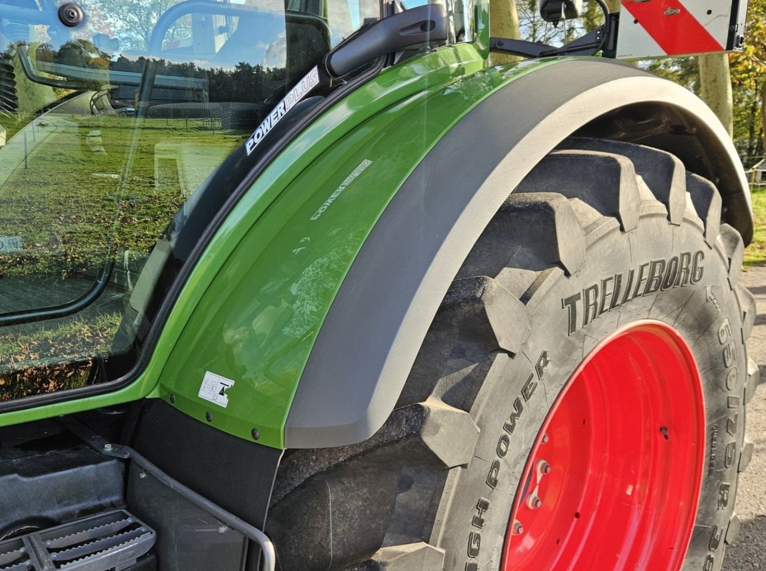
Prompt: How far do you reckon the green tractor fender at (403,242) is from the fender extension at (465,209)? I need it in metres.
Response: 0.181m.

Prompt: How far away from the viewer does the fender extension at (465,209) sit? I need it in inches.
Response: 104.5in.

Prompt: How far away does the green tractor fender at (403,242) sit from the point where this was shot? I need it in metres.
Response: 2.616m.

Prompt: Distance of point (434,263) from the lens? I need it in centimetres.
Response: 258.7cm.

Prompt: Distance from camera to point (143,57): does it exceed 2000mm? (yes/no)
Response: Yes.

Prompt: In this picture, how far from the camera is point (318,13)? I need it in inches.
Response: 118.9in.

